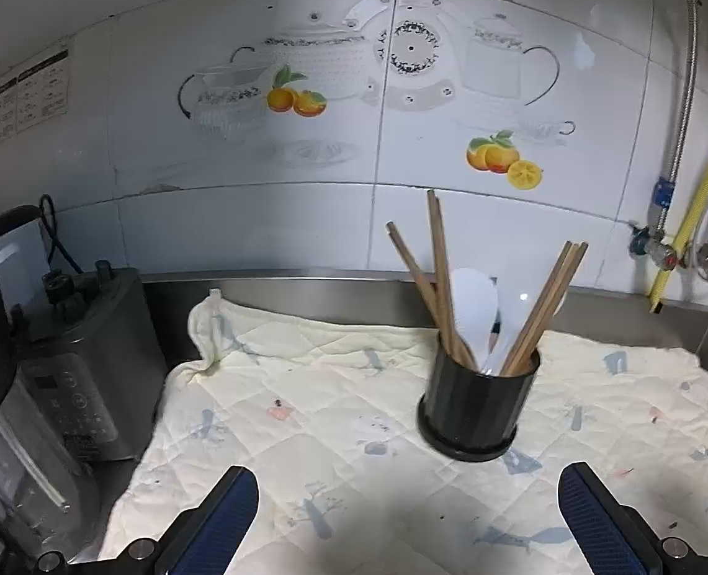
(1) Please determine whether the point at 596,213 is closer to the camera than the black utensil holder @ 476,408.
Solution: no
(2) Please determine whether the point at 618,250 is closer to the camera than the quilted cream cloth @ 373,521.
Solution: no
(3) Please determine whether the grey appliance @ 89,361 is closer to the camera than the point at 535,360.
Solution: yes
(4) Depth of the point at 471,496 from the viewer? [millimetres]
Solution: 304 millimetres
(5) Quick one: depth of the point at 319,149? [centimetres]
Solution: 41.0 centimetres
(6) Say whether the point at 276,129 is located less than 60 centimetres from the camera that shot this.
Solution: yes
